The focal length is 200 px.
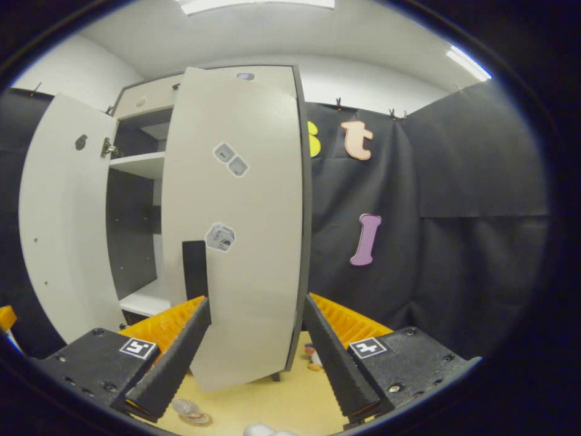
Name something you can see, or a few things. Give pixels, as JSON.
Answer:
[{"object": "coaster", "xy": [199, 419]}]

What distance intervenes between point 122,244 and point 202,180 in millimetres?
354

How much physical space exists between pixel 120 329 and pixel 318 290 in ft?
2.946

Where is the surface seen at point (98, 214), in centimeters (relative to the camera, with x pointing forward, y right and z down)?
(28.6, -43.1, -1.2)

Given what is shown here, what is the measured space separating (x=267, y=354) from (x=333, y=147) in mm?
1049

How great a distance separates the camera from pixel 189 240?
1.024 ft

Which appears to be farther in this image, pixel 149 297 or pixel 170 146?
pixel 149 297

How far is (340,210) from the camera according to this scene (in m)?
0.974

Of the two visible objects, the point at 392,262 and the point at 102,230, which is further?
the point at 392,262

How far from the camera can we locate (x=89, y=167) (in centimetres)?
23.5

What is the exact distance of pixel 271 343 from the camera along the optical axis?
0.371 m

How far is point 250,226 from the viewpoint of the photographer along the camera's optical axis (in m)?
0.348

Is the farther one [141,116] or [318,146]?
[318,146]

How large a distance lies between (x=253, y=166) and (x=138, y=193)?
0.426m

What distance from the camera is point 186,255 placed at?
29.3cm

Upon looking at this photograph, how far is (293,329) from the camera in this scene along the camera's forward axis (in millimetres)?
385

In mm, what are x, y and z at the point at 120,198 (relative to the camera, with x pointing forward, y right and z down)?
(383, -452, -64)

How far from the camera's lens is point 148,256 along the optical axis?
0.548 metres
